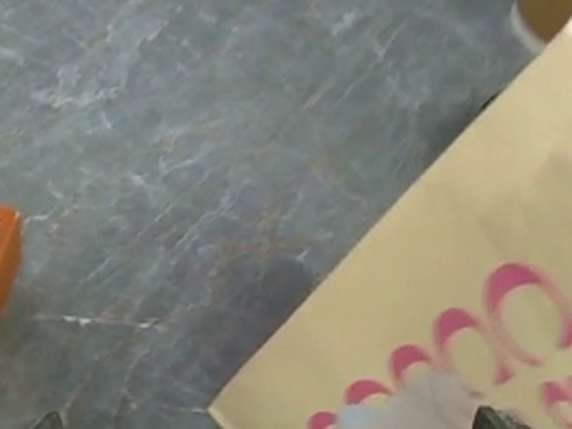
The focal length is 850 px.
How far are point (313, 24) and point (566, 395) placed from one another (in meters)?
0.386

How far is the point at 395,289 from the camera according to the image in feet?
0.896

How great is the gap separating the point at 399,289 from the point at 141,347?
200 millimetres

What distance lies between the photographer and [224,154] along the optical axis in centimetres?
50.4

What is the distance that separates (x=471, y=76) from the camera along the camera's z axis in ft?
1.927

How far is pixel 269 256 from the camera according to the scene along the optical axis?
0.478 metres

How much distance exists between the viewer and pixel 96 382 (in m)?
0.416

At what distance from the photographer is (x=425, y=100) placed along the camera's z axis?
0.567 m

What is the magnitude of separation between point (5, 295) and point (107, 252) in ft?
0.193

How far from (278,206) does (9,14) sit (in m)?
0.196

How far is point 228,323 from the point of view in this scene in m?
0.451

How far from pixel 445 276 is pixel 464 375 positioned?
3.6 centimetres

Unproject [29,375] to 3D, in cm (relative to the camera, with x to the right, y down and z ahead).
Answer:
(-12.6, 7.9, 40.9)

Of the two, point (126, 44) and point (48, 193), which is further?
point (126, 44)

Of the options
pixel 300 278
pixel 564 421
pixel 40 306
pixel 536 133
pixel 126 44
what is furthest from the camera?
pixel 126 44

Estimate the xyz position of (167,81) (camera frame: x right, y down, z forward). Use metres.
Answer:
(-0.071, -0.078, 0.521)

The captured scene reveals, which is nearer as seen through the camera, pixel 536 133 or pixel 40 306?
pixel 536 133

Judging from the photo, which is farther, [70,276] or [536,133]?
[70,276]

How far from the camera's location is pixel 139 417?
41.3 centimetres

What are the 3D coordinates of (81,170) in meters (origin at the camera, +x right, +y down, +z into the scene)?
(-0.113, -0.024, 0.476)

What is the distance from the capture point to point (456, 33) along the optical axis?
0.605m

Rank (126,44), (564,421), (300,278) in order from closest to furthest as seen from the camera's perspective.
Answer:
(564,421), (300,278), (126,44)
